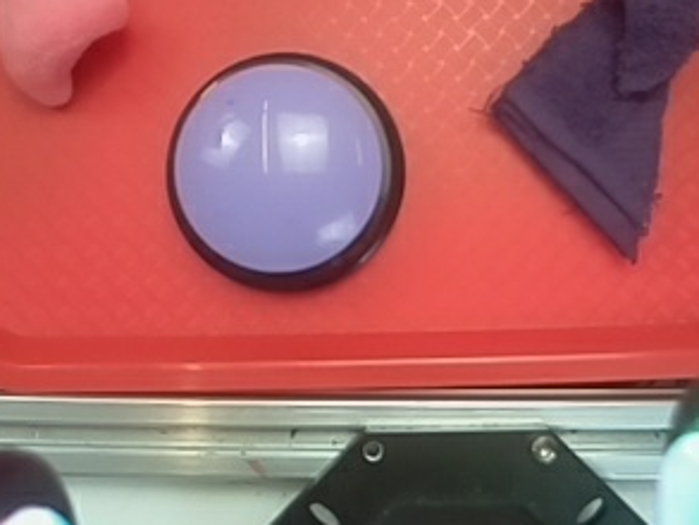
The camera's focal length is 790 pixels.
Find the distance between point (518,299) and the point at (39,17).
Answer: 20.9 centimetres.
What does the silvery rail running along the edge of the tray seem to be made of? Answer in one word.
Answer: Metal
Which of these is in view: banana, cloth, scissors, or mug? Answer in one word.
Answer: Cloth
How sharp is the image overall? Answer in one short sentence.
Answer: The image is somewhat soft and slightly blurry.
